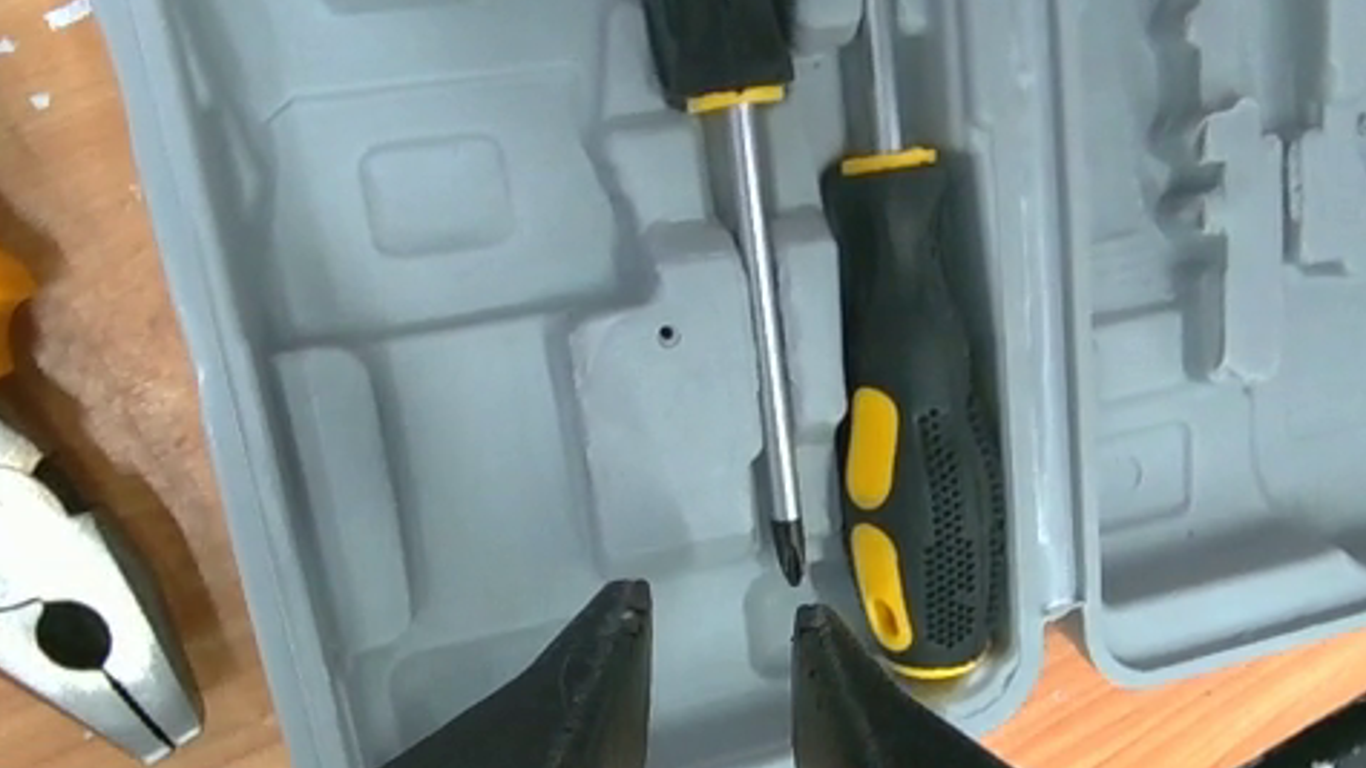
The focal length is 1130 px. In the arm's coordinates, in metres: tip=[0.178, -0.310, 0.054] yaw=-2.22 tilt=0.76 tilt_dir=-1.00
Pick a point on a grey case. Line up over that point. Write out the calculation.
Grey case: at (1263, 53)
Spot straight below the gripper: (658, 565)
Gap right in the image ≈ 0.105 m
Gap up in the image ≈ 0.085 m
Image right, in the arm's axes = (cos(yaw), sin(yaw)) = (cos(-2.22), sin(-2.22)) = (-0.605, -0.797)
Image up, in the arm's axes = (-sin(yaw), cos(yaw)) = (0.797, -0.605)
Move = gap right × image right + gap up × image up = 0.105 × (-0.605, -0.797) + 0.085 × (0.797, -0.605) = (0.004, -0.135) m
Target = tip + move = (0.178, -0.310) + (0.004, -0.135) = (0.182, -0.445) m
Length of the move = √(0.004² + (-0.135)²) = 0.135 m
Lined up before moving (within 0.02 m)? 0.135 ≥ 0.02, so no
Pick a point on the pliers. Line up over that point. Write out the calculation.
Pliers: at (30, 579)
Spot straight below the gripper: (658, 565)
Gap right in the image ≈ -0.087 m
Gap up in the image ≈ 0.004 m
Image right, in the arm's axes = (cos(yaw), sin(yaw)) = (cos(-2.22), sin(-2.22)) = (-0.605, -0.797)
Image up, in the arm's axes = (-sin(yaw), cos(yaw)) = (0.797, -0.605)
Move = gap right × image right + gap up × image up = -0.087 × (-0.605, -0.797) + 0.004 × (0.797, -0.605) = (0.056, 0.067) m
Target = tip + move = (0.178, -0.310) + (0.056, 0.067) = (0.234, -0.243) m
Length of the move = √(0.056² + 0.067²) = 0.087 m
Lined up before moving (within 0.02 m)? 0.087 ≥ 0.02, so no
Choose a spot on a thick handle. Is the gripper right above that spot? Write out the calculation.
Thick handle: at (918, 441)
Spot straight below the gripper: (658, 565)
Gap right in the image ≈ 0.037 m
Gap up in the image ≈ 0.021 m
Image right, in the arm's axes = (cos(yaw), sin(yaw)) = (cos(-2.22), sin(-2.22)) = (-0.605, -0.797)
Image up, in the arm's axes = (-sin(yaw), cos(yaw)) = (0.797, -0.605)
Move = gap right × image right + gap up × image up = 0.037 × (-0.605, -0.797) + 0.021 × (0.797, -0.605) = (-0.006, -0.042) m
Target = tip + move = (0.178, -0.310) + (-0.006, -0.042) = (0.172, -0.352) m
Length of the move = √((-0.006)² + (-0.042)²) = 0.042 m
Lined up (within 0.02 m)? 0.042 ≥ 0.02, so no
